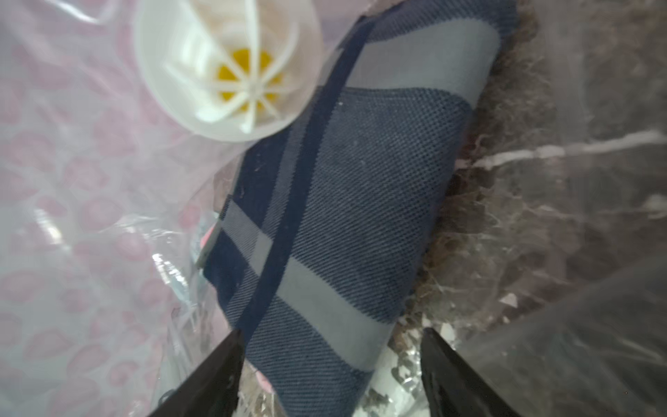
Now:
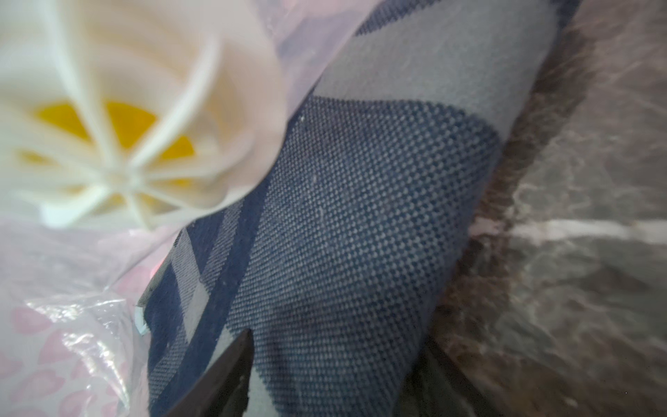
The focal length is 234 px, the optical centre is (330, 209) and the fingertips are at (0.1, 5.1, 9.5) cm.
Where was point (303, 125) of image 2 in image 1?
[341, 108]
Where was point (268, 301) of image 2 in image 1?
[325, 230]
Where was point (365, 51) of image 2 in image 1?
[383, 54]
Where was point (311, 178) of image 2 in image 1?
[352, 143]
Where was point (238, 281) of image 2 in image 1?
[298, 224]
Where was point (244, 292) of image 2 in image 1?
[304, 229]
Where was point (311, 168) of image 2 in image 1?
[351, 136]
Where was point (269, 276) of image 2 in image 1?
[324, 213]
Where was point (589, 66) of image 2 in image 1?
[518, 58]
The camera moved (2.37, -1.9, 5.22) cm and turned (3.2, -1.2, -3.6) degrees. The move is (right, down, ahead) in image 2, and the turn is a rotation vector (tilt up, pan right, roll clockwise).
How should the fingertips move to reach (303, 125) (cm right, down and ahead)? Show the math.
Match in image 1: (341, 108)
Lens distortion: small
Corrected for the turn = (341, 108) rotated by (-3.2, 1.2, 3.6) degrees = (351, 124)
Shift in x = 351 − 303 = 48 px
Pixels from centre = 351 − 330 = 21 px
Depth = (focal length × move right − pixels from centre × move ahead) / shift = (234 × 2.37 − 21 × 5.22) / 48 = (554.58 − 109.62) / 48 = 444.96 / 48 = 9.3 cm
Right of the camera ≈ -1.1 cm
Down from the camera ≈ -3.1 cm
From the fingertips = (right, down, depth) − fingertips = (-1.1, -3.1, 9.3) − (0.1, 5.1, 9.5) = (-1.2, -8.2, -0.2) cm
Between the fingers? no
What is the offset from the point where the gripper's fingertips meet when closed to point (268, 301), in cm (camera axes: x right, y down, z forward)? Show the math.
Match in image 1: (325, 230)
Lens distortion: small
Corrected for the turn = (325, 230) rotated by (-3.2, 1.2, 3.6) degrees = (328, 243)
Shift in x = 328 − 268 = 60 px
Pixels from centre = 328 − 330 = -2 px
Depth = (focal length × move right − pixels from centre × move ahead) / shift = (234 × 2.37 − (-2) × 5.22) / 60 = (554.58 − (-10.44)) / 60 = 565.02 / 60 = 9.4 cm
Right of the camera ≈ -2.5 cm
Down from the camera ≈ 3.5 cm
From the fingertips = (right, down, depth) − fingertips = (-2.5, 3.5, 9.4) − (0.1, 5.1, 9.5) = (-2.6, -1.6, -0.1) cm
Between the fingers? maybe
